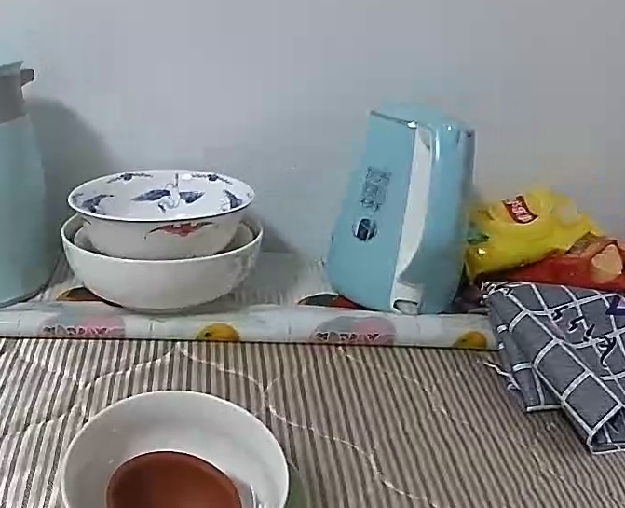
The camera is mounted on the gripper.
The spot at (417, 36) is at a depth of 62.1 centimeters.
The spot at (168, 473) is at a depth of 28.4 centimeters.
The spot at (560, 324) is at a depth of 53.0 centimeters.
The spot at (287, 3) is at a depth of 58.2 centimeters.
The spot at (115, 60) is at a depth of 57.1 centimeters.
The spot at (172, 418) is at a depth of 31.9 centimeters.
